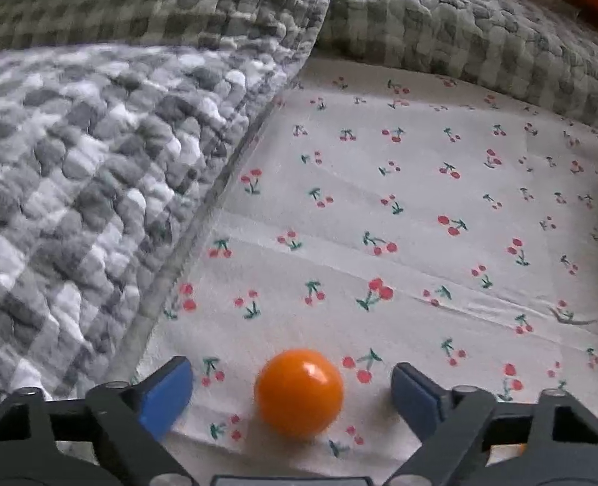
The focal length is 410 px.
Query: How far does the camera sit from the grey checked quilt at pixel (47, 183)?
A. 2.0 inches B. 3.4 inches C. 1.2 inches D. 5.6 inches
Result: D
Query: The surface at (19, 153): less than 10 inches from camera?
A. No B. Yes
Result: B
Query: Find the depth of the orange cherry tomato at pixel (299, 393).
A. 10.0 inches B. 2.5 inches C. 5.0 inches D. 1.2 inches
Result: C
Query: the surface at (227, 8) further than 6 inches from cam
A. No B. Yes
Result: B
Query: please estimate depth for the surface at (397, 454)
A. 2.7 inches B. 5.5 inches C. 1.4 inches D. 0.7 inches
Result: B
Query: I'd like to know the distance between the grey checked quilt at pixel (47, 183) and the orange cherry tomato at pixel (299, 393).
A. 1.9 inches B. 5.0 inches C. 3.0 inches
Result: B
Query: Say how far the surface at (19, 153) is from the surface at (171, 215).
A. 3.0 inches B. 1.6 inches
Result: A
